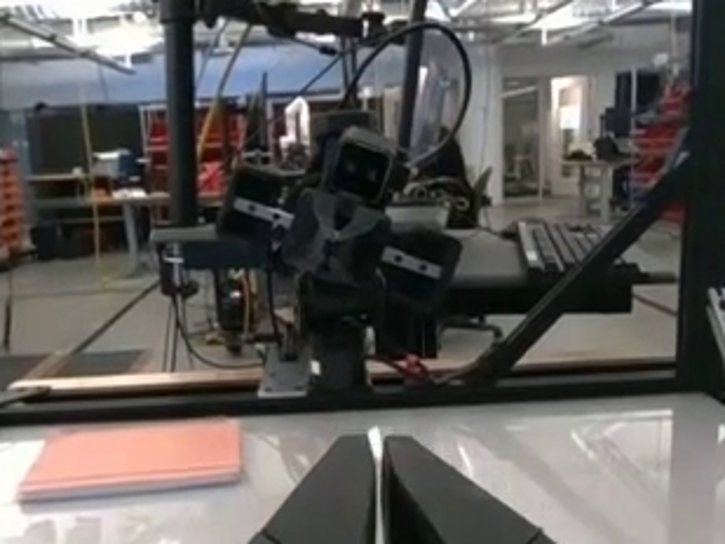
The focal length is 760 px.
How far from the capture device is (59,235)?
4.93 metres

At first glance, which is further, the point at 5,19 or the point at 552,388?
the point at 5,19

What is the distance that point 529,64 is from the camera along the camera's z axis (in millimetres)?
4815

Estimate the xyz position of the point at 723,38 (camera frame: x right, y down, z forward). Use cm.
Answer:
(31.9, -20.6, 71.6)

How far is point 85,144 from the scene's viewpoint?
484.4 centimetres

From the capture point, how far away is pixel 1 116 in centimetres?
481.9

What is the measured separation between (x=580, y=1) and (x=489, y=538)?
5.09 metres

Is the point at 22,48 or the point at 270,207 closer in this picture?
the point at 270,207

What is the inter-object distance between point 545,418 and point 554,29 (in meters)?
4.45

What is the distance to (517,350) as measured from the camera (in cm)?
77.9

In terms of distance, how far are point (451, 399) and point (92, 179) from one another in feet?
15.02

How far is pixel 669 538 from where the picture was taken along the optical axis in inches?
20.16

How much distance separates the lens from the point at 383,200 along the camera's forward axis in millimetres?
598

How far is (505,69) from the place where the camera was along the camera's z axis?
484.8cm

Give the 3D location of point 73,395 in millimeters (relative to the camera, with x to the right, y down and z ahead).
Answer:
(-313, 133, 793)

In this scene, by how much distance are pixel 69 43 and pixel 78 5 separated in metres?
0.24

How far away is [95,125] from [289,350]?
4531 mm

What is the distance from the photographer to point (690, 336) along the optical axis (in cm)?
76.3

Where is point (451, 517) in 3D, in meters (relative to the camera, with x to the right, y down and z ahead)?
(0.009, 0.025, 0.077)

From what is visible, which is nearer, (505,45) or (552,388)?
(552,388)

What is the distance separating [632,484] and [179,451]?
0.37 meters
